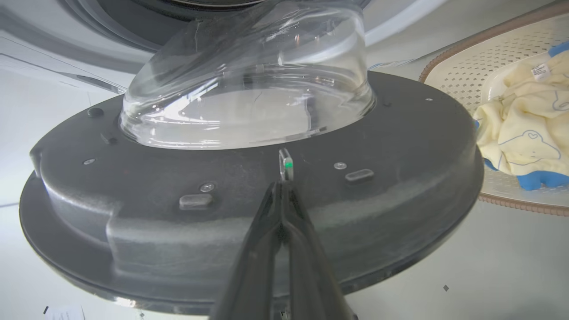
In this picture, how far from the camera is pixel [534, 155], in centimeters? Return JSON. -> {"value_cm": 28}
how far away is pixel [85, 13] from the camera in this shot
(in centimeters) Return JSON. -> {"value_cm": 17}
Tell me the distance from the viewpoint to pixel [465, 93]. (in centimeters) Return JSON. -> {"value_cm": 39}
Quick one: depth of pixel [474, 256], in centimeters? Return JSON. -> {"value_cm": 47}
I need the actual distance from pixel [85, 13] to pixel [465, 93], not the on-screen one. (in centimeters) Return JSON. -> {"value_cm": 54}
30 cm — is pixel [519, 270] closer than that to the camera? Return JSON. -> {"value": false}
